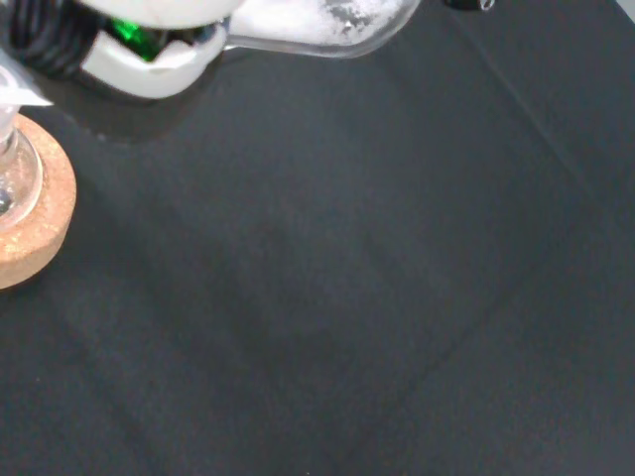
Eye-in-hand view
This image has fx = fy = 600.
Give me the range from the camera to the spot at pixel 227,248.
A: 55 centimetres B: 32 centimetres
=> B: 32 centimetres
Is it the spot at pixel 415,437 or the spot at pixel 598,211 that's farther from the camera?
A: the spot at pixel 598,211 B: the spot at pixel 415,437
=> A: the spot at pixel 598,211
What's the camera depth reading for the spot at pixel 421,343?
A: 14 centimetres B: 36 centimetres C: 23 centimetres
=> B: 36 centimetres
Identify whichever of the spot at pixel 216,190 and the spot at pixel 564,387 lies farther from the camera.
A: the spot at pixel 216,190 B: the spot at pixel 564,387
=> B: the spot at pixel 564,387
